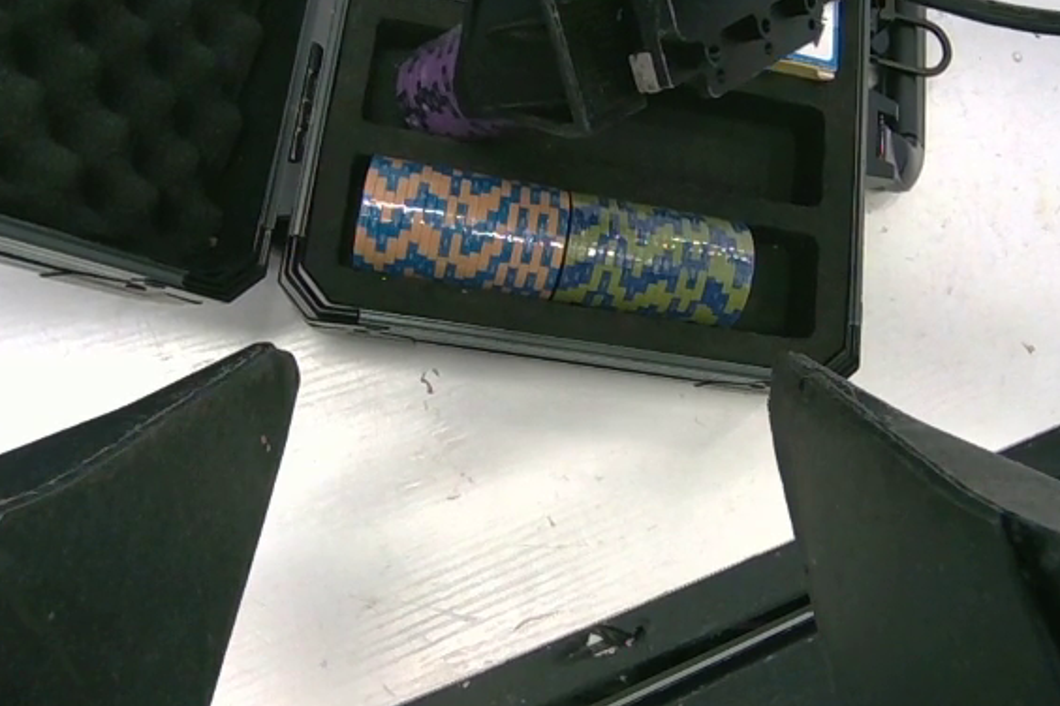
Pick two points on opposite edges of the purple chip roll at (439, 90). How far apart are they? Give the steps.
Physical size ≈ 3.5 cm
Endpoints: (420, 47), (461, 138)
Apparent size = sqrt((461 - 420)^2 + (138 - 47)^2) = 100 px
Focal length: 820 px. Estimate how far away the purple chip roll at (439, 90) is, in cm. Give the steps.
Distance = focal length * physical size / apparent size = 820 * 3.5 / 100 = 28.7 cm
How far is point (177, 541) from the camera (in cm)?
10.5
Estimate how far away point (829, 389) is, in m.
0.12
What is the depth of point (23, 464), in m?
0.09
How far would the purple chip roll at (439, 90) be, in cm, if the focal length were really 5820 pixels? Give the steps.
Distance = focal length * physical size / apparent size = 5820 * 3.5 / 100 = 203.7 cm
